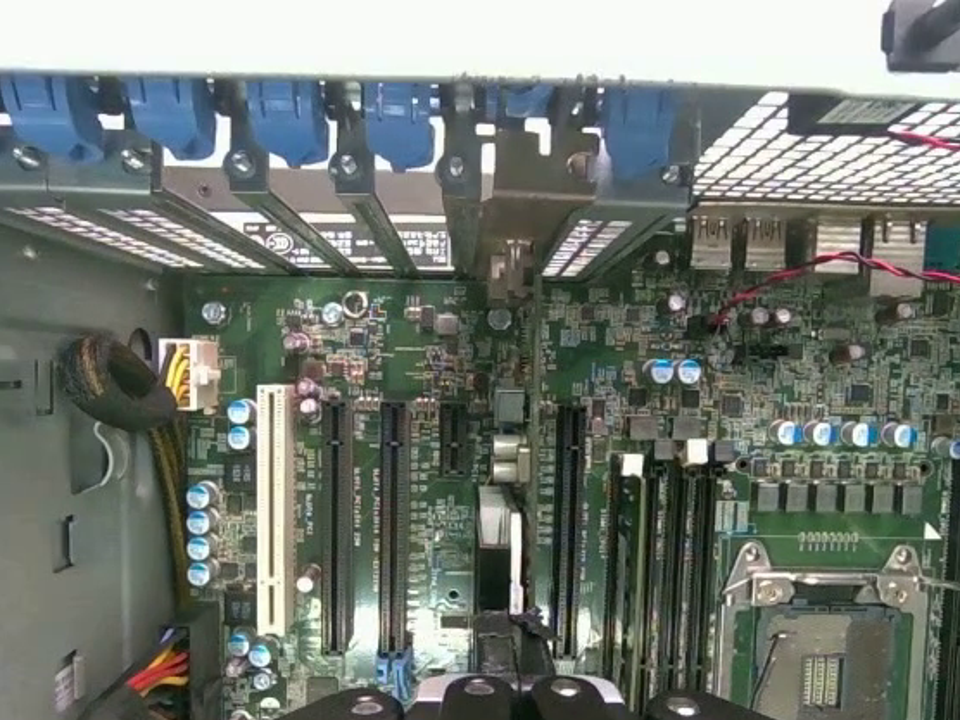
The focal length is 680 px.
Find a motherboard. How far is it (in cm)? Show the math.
Pixel: (708, 492)
Edge pixels: (190, 471), (949, 524)
Size in the image = √((949 − 190)² + (524 − 471)²) = 761 px
Real size ≈ 27.4 cm
Distance = focal length × real size / size in the image = 680 × 27.4 / 761 = 24.5 cm
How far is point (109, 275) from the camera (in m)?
0.201
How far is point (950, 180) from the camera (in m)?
0.175
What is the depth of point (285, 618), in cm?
23.3
